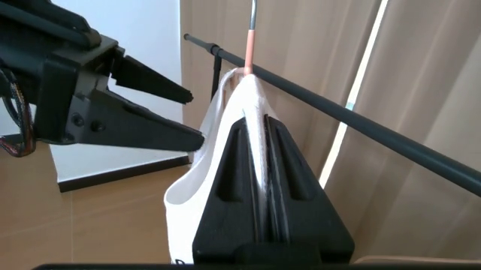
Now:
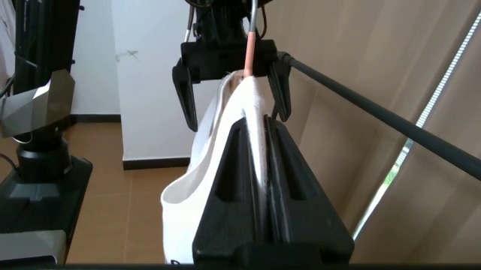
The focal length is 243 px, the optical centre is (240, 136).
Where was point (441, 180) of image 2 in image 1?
[374, 153]
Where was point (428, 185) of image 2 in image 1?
[364, 160]
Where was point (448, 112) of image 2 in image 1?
[372, 90]
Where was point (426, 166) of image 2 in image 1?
[361, 143]
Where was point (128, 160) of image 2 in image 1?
[65, 180]
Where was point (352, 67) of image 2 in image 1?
[285, 55]
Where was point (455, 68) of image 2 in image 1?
[372, 49]
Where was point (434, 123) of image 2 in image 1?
[362, 102]
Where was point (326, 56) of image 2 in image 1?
[260, 47]
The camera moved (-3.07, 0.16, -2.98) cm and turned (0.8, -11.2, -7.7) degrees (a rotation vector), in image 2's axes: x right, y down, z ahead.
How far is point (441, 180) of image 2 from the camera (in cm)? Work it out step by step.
Match in image 1: (374, 153)
Lens distortion: small
With the camera's turn undone = (374, 153) rotated by (-0.8, 11.2, 7.7) degrees = (440, 183)
Shift in y = 183 - 180 = 3 px, too small to triangulate
Estimated depth: about 58.0 cm
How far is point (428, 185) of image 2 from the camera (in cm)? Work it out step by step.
Match in image 1: (364, 160)
Lens distortion: small
With the camera's turn undone = (364, 160) rotated by (-0.8, 11.2, 7.7) degrees = (426, 189)
Shift in y = 189 - 185 = 4 px, too small to triangulate
Estimated depth: about 61.1 cm
